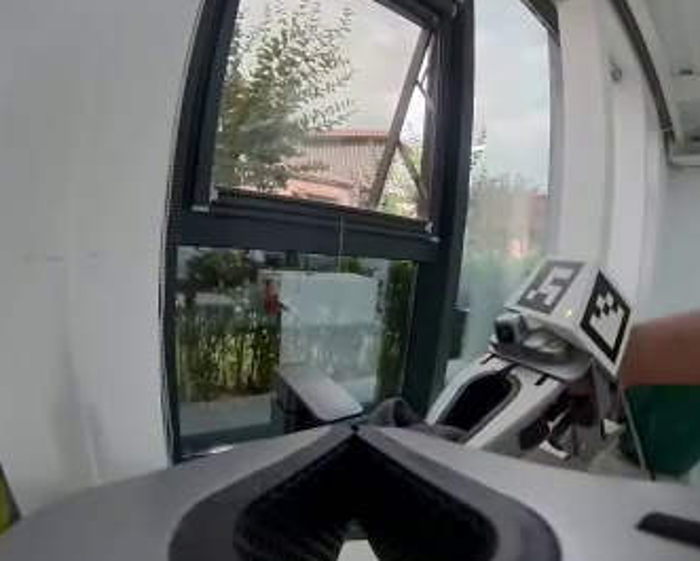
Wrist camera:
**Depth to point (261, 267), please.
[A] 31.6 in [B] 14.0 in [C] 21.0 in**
[A]

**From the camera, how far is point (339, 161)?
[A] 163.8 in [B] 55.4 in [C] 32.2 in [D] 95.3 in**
[C]

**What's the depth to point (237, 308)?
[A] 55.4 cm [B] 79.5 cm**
[B]

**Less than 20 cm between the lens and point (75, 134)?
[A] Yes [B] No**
[B]

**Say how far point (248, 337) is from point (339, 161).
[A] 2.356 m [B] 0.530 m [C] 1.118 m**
[B]

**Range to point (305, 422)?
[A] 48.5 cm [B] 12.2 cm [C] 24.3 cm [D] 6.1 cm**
[C]

